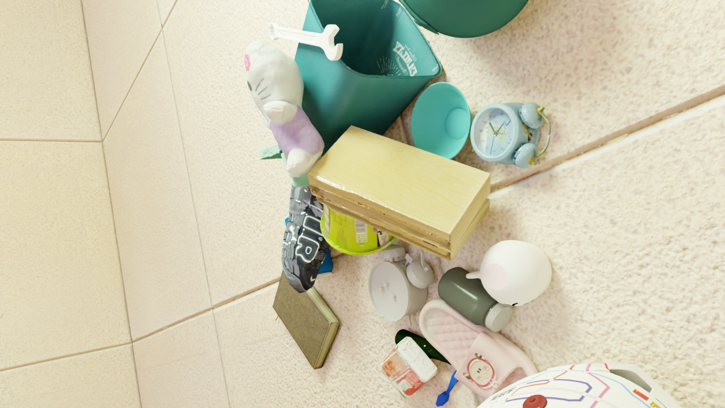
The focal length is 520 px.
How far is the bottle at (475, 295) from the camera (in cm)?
78.3
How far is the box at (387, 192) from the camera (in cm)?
79.2
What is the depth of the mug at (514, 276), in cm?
73.0
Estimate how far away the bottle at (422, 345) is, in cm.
88.9
